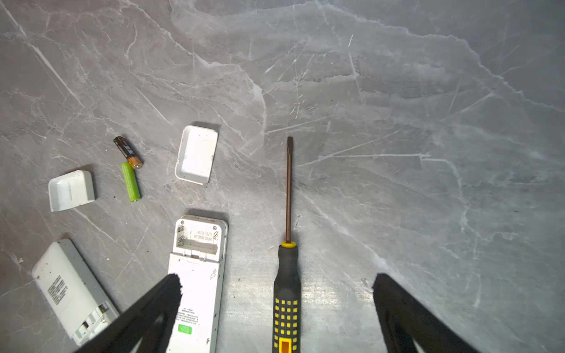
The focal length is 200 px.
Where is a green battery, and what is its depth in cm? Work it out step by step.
Location: (126, 167)
Edge pixels: (126, 162), (135, 200)
Size in pixels = sqrt((135 - 126)^2 + (200 - 162)^2) = 39 px
True size ≈ 4.3 cm
Depth = focal length * true size / size in pixels = 200 * 4.3 / 39 = 22.1 cm
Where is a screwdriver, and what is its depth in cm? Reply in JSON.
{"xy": [287, 291], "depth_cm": 17.2}
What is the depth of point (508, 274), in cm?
16.6
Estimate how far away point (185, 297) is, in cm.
19.7
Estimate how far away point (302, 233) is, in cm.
19.7
